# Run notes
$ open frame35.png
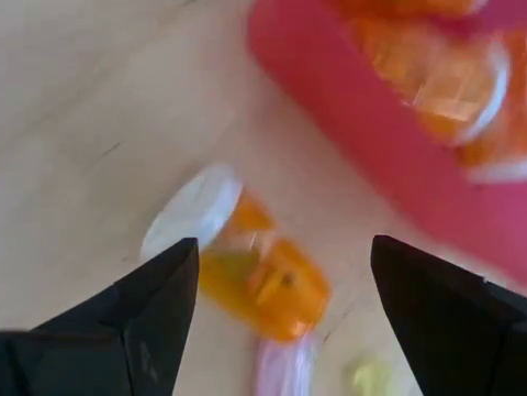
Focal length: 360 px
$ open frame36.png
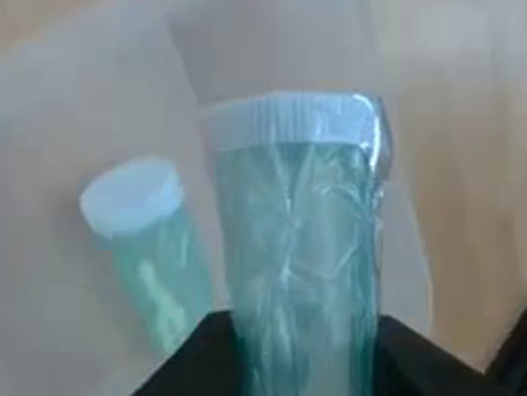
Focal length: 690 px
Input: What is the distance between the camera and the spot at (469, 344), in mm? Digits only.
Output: 374
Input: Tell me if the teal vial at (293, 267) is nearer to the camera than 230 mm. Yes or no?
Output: yes
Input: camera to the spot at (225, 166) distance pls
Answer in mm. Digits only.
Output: 98
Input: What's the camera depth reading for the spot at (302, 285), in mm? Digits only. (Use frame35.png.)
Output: 134
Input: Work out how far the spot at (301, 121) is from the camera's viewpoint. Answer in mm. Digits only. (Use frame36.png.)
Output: 92
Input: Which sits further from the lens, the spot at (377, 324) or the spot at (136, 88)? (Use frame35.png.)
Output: spot at (377, 324)
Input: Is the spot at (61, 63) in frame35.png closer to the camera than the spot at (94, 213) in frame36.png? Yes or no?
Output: yes
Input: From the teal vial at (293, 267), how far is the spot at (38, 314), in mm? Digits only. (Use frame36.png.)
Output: 111
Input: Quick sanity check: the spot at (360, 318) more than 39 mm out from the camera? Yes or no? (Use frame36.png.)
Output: yes
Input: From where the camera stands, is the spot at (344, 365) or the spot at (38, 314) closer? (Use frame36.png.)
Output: spot at (344, 365)
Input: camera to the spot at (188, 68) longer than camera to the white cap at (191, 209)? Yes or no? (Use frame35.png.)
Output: yes
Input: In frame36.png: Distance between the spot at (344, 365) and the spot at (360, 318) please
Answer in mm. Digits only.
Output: 7
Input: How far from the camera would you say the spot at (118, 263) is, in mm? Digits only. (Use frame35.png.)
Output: 139
